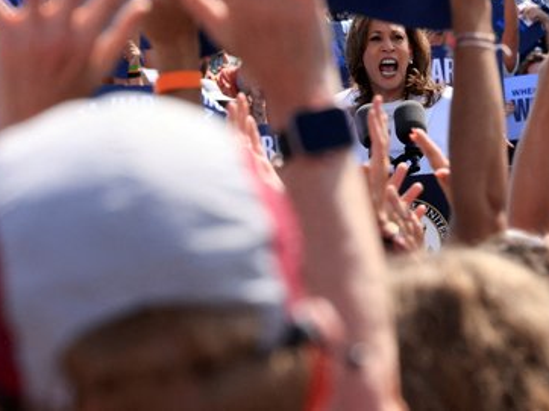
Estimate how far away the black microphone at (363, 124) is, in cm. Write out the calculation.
Opposite edges: (364, 103), (365, 148)
Physical size across the line of sight ≈ 15.4 cm
Apparent size = √((365 - 364)² + (148 - 103)²) = 45 px
Focal length ≈ 3640 px
Depth = focal length · physical size / apparent size = 3640 · 15.4 / 45 = 1245.7 cm
